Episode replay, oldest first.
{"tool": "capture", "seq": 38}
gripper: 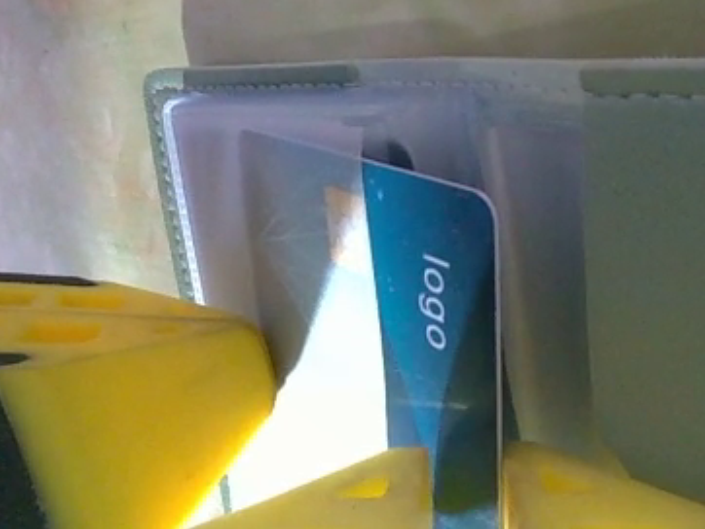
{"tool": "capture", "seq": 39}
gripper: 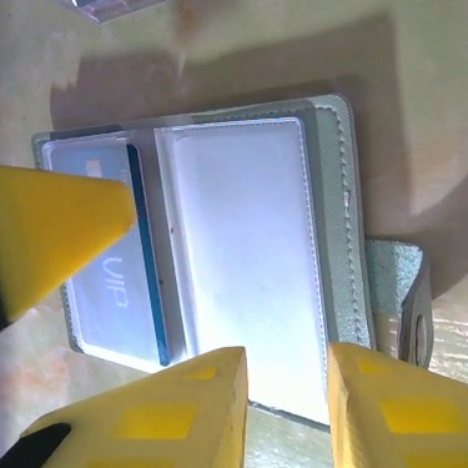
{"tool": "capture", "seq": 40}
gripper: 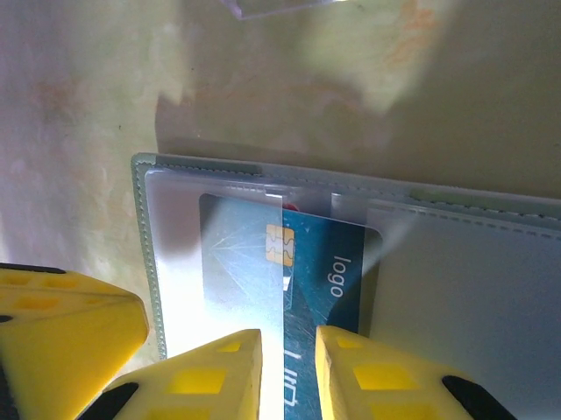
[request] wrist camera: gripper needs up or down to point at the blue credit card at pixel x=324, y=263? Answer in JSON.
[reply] {"estimate": "up"}
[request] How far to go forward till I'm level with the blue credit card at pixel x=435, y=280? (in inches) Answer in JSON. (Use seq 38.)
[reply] {"estimate_in": 0.3}
